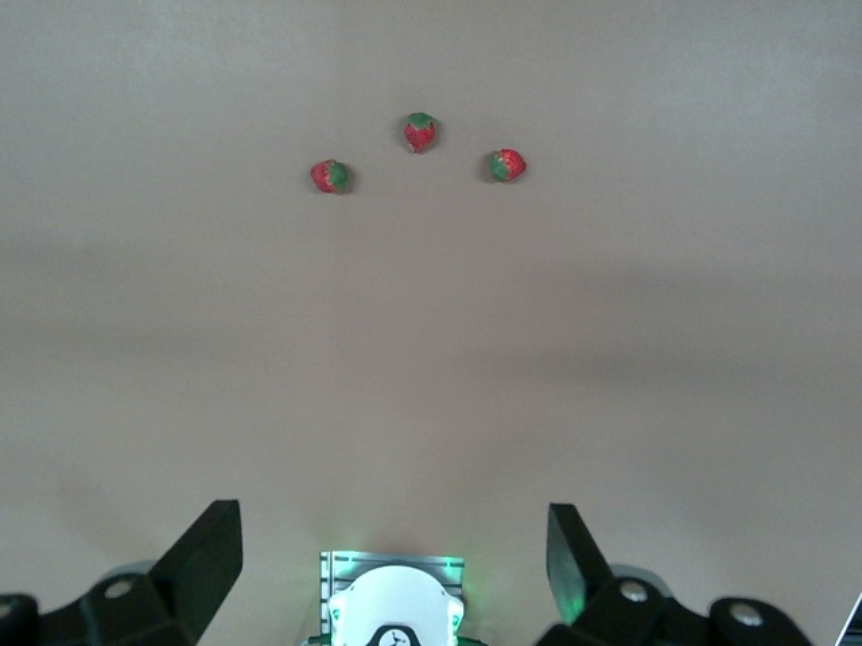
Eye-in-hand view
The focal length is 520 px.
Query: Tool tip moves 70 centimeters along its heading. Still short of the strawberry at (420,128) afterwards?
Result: no
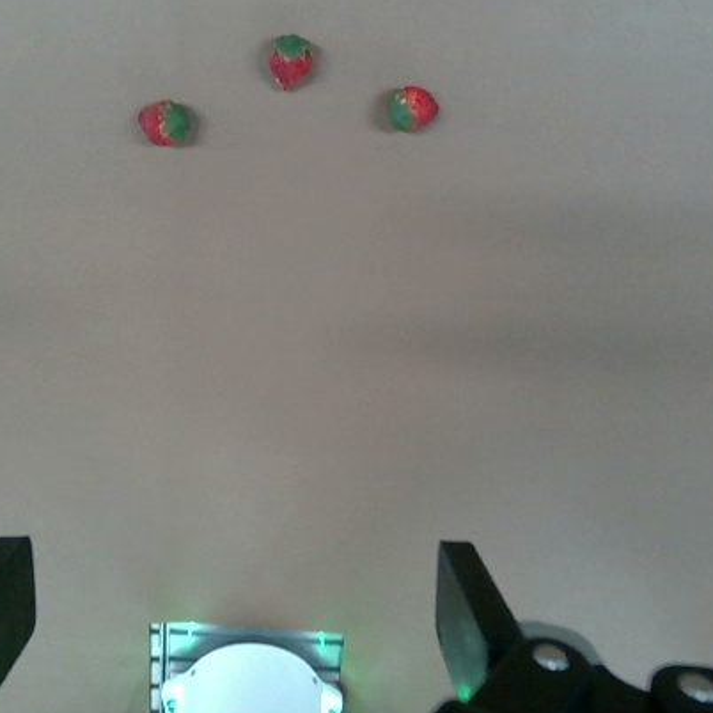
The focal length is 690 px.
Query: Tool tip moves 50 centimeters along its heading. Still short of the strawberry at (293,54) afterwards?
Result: no
